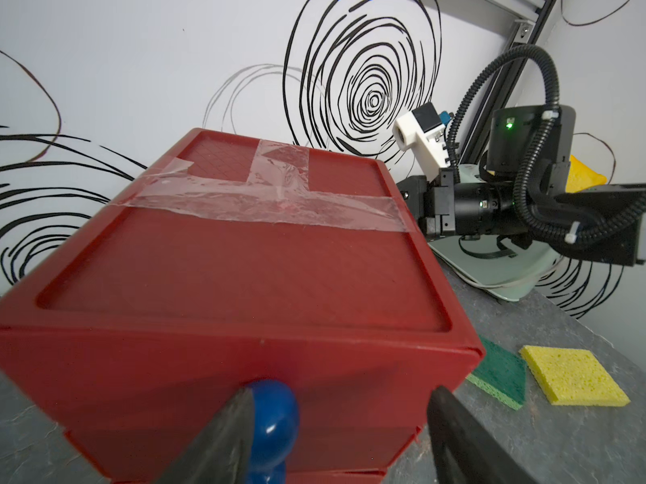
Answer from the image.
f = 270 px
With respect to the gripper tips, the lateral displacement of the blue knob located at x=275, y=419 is 0.9 inches to the left.
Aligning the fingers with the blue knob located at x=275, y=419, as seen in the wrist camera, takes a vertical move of 0.4 inches down.
